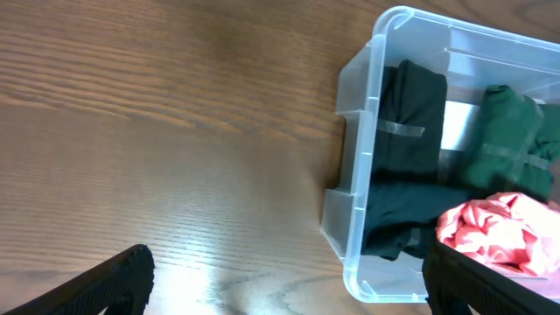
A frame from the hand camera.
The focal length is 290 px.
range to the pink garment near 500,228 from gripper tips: 35.2cm
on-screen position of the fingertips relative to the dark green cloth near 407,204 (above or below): below
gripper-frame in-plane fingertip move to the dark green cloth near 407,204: right by 14.4cm and down by 11.9cm
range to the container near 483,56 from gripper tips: 34.3cm
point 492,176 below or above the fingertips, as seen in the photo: above
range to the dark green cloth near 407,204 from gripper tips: 27.3cm
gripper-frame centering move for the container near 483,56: right by 22.2cm and up by 3.6cm
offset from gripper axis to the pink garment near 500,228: right by 25.7cm and down by 14.8cm
